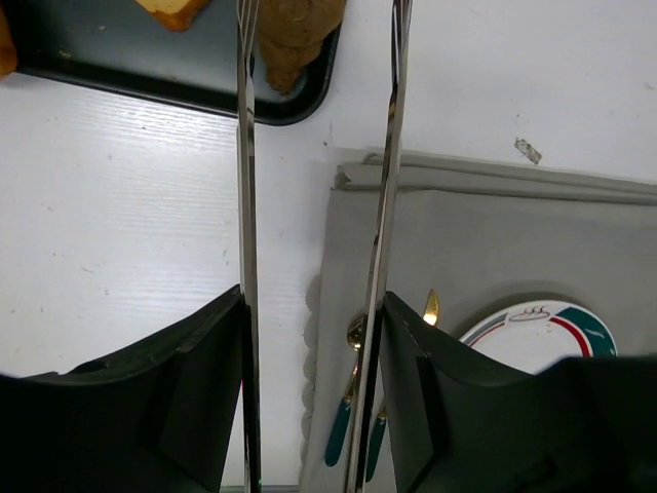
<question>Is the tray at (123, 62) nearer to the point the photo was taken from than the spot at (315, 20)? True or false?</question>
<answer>false</answer>
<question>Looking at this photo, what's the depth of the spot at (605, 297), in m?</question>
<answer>0.403 meters</answer>
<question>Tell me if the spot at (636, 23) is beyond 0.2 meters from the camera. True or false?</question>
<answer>true</answer>
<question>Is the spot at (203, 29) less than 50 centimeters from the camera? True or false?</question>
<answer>true</answer>
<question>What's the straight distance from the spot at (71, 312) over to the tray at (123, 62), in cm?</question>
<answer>21.3 centimeters</answer>
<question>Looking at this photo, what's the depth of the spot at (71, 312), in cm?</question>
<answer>34.8 centimeters</answer>
